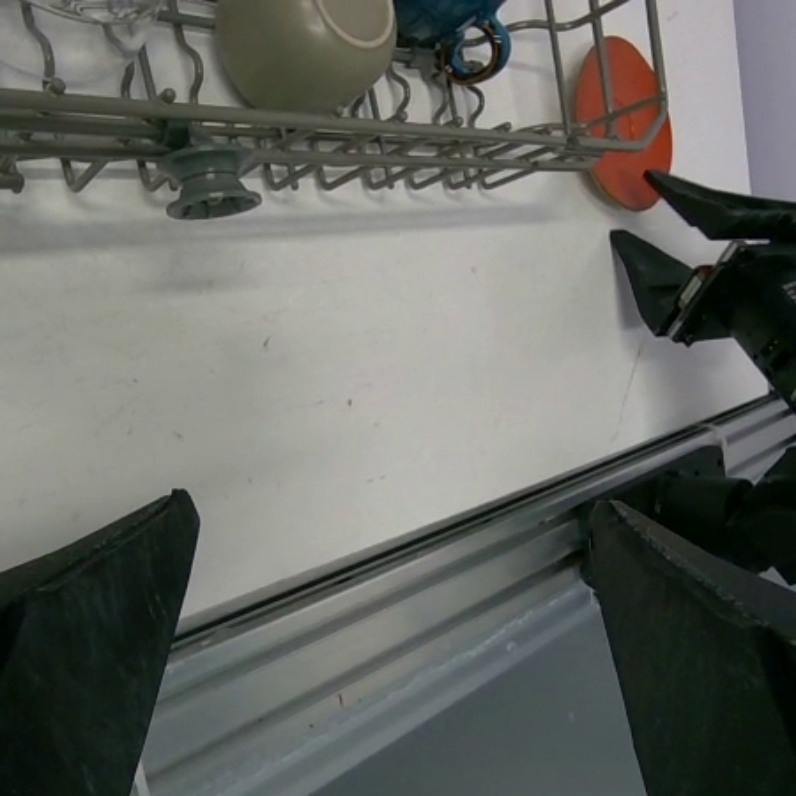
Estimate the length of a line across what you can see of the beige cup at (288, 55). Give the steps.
Real span ~ 7.2 cm
Edges: (220, 55), (391, 55)
Span in pixels = 391 - 220 = 171 px
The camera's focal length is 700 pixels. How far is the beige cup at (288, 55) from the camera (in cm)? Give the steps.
Distance from the camera = focal length * real span / span in pixels = 700 * 7.2 / 171 = 29.5 cm
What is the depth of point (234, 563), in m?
0.31
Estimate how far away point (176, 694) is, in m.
0.29
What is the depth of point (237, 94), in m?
0.30
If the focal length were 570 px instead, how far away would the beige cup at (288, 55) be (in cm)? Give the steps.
Distance from the camera = focal length * real span / span in pixels = 570 * 7.2 / 171 = 24.0 cm
